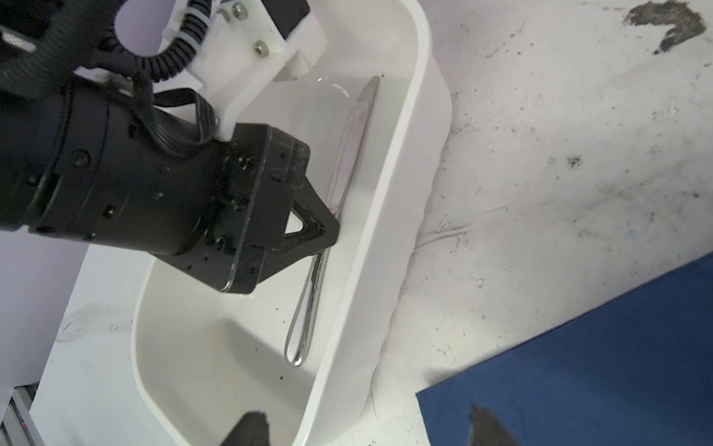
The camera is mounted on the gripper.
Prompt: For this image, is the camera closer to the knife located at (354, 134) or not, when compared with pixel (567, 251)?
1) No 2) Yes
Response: 1

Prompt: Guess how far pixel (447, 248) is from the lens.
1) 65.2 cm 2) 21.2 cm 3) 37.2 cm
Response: 2

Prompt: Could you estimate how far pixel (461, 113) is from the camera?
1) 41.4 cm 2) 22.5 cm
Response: 2

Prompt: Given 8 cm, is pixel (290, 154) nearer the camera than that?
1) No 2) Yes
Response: 1

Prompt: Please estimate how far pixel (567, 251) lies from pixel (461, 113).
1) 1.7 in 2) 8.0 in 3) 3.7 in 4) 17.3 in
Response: 3

